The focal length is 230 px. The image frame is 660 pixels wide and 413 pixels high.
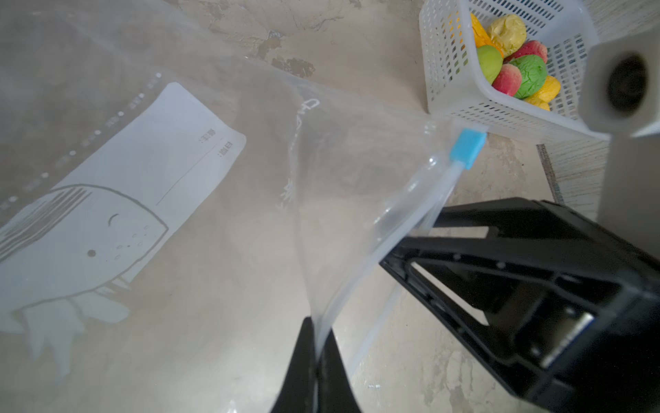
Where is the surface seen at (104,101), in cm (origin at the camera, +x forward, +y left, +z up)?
(22.2, 20.5, 8.8)

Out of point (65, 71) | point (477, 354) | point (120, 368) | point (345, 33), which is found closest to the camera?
point (477, 354)

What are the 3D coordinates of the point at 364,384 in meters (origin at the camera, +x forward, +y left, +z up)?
(0.254, -0.053, -0.191)

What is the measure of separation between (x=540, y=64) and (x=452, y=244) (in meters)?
0.495

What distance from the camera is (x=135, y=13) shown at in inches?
9.78

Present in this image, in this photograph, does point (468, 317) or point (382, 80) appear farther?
point (382, 80)

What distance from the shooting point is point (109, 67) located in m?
0.229

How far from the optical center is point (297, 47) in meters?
0.313

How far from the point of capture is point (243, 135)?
0.857 feet

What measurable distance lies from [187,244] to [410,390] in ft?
0.963

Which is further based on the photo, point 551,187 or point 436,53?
point 551,187

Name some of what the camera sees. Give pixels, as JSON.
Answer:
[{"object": "zip-top bag", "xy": [339, 161]}]

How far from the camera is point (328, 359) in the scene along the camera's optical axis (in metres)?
0.074

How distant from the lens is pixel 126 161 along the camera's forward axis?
0.217 m

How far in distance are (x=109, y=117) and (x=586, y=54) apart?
0.762 metres

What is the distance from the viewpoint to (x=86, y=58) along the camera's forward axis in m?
0.224

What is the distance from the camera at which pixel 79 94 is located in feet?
0.709

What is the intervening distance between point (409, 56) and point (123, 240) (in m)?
0.457
